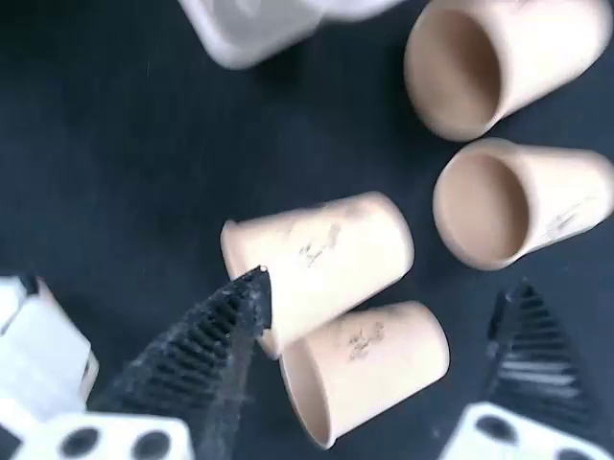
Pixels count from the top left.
the spot at (468, 391)/the spot at (65, 290) farther from lens	spot at (468, 391)
dist the spot at (65, 290) to the spot at (296, 133) (centimeters)	16
the spot at (468, 391) to the spot at (248, 86) straight line (centimeters)	29
the spot at (89, 255) distance to camera (centimeters)	24
camera range to the spot at (357, 356) (centimeters)	25
